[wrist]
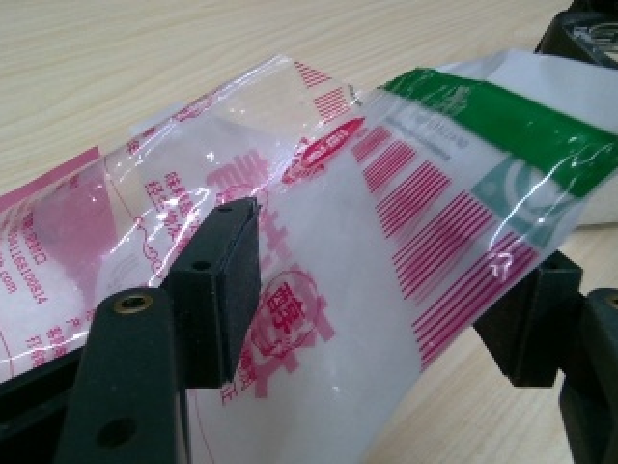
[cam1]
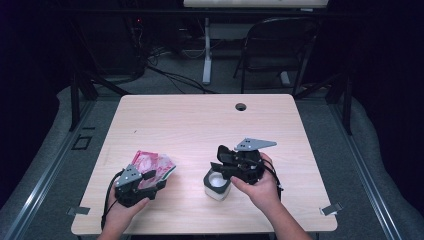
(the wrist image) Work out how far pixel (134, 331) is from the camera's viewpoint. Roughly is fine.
7 cm

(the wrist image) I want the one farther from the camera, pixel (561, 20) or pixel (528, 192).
pixel (561, 20)

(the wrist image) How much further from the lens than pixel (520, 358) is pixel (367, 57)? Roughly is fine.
24 cm

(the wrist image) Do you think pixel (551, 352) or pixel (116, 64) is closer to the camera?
pixel (551, 352)

